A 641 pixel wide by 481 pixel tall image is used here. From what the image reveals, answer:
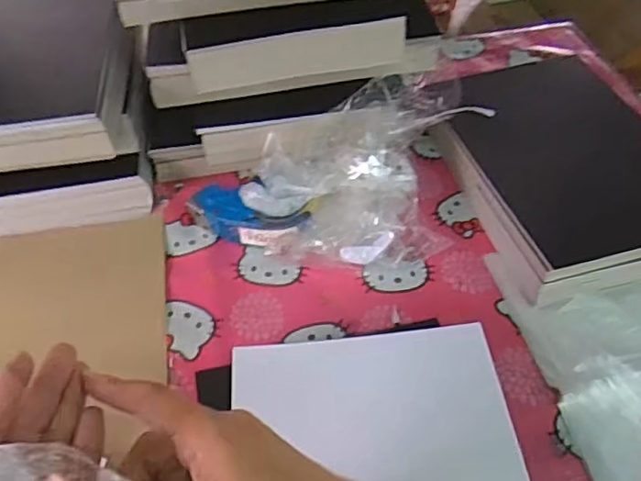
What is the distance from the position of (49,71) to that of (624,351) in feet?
2.95

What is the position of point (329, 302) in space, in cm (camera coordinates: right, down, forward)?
(1.1, 7.3, 73.1)

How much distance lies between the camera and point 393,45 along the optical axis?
73.7 cm

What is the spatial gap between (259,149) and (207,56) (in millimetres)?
129

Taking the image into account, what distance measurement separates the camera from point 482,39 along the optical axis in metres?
1.09

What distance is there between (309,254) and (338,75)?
22.4 cm

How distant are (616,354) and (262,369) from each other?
1.156ft

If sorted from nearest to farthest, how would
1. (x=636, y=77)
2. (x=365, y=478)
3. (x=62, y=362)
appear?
(x=62, y=362), (x=365, y=478), (x=636, y=77)

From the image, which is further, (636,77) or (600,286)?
(636,77)

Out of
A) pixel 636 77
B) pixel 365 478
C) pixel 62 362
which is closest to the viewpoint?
pixel 62 362

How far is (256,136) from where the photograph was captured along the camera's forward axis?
2.527 feet

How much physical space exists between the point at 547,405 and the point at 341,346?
22.4cm

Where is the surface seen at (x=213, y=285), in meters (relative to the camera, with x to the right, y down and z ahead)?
(-0.130, 0.054, 0.749)

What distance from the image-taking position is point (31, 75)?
0.96 metres

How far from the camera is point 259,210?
756 millimetres

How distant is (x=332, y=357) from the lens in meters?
0.58

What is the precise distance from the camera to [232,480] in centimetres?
28.1

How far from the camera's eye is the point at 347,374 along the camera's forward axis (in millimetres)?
575

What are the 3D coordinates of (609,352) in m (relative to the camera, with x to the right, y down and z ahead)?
(0.290, 0.113, 0.618)

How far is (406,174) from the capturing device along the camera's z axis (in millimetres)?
772

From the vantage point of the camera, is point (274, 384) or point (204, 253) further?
point (204, 253)

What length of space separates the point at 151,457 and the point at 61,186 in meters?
0.59

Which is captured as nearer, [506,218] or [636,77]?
[506,218]
